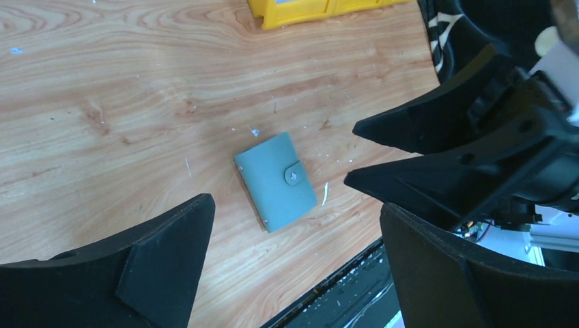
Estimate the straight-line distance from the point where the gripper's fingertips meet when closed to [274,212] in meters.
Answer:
0.21

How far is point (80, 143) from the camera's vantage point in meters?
0.27

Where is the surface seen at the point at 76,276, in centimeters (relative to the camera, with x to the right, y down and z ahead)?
(-4.4, 2.2, 5.9)

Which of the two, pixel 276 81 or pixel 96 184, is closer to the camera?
pixel 96 184

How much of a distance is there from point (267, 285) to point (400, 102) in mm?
391

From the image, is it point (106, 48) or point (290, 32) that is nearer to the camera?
point (106, 48)

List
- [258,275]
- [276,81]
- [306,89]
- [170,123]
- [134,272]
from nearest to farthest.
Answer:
[134,272], [170,123], [258,275], [276,81], [306,89]

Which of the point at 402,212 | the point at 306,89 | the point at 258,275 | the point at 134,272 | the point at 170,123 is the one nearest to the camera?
the point at 134,272

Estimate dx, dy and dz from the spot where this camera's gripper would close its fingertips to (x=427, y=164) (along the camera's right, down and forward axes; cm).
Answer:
(8.4, -2.0, 3.7)

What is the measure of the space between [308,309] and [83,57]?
389 mm

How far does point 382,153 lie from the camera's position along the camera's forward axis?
19.75 inches

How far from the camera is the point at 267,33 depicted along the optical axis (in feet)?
1.29

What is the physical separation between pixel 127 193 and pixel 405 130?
0.27 meters

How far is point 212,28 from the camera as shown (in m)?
0.35

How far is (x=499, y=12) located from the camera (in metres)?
0.52

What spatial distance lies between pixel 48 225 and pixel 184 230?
8.84 inches

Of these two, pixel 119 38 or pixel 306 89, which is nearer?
pixel 119 38

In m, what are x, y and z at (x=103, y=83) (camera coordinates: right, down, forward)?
(-0.187, -0.081, 0.285)

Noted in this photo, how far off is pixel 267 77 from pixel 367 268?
324 millimetres

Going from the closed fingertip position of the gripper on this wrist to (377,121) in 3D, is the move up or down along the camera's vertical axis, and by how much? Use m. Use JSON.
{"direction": "up", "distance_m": 0.057}

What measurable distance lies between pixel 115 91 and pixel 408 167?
28.1 cm

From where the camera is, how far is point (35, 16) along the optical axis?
26.0cm

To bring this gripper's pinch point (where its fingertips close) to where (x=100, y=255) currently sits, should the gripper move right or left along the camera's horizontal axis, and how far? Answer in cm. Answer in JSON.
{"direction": "left", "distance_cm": 5.0}

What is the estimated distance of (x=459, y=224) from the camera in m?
0.20

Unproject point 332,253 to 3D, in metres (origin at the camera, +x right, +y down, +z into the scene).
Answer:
(0.054, 0.125, 0.427)

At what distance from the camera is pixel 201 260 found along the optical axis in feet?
0.44

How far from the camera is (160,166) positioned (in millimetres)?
308
